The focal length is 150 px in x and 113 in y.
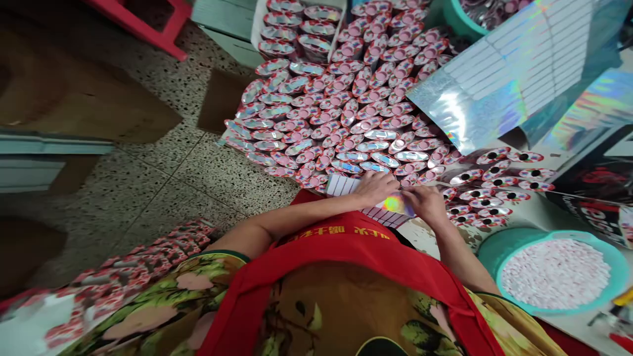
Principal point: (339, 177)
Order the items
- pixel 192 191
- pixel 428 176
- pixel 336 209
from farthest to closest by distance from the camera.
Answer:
pixel 192 191 → pixel 428 176 → pixel 336 209

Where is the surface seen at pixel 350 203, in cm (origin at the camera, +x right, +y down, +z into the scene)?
(2.3, 7.1, 32.1)

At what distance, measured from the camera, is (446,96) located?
34.0 cm

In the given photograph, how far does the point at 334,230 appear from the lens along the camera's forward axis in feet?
0.947

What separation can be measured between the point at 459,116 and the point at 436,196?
24.3 centimetres

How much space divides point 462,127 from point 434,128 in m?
0.056

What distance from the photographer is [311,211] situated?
0.990 feet

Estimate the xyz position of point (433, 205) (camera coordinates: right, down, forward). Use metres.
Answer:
(0.201, 0.078, 0.332)

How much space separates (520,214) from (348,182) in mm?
582

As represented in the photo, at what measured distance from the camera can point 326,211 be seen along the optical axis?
1.008 ft

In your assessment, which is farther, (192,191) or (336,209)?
(192,191)

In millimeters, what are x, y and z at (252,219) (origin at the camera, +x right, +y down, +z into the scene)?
(-152, 96, 271)

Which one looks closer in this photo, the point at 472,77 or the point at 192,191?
the point at 472,77

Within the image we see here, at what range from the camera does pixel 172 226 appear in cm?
134.4

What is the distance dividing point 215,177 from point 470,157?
152.2 cm

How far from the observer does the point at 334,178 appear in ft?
1.338

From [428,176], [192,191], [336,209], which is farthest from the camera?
[192,191]

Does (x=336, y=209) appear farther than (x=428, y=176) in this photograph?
No

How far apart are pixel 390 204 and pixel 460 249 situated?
172 mm

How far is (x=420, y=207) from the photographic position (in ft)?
1.129

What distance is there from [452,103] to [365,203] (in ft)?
1.142

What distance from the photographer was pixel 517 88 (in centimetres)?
31.8

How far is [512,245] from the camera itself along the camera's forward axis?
0.412 m
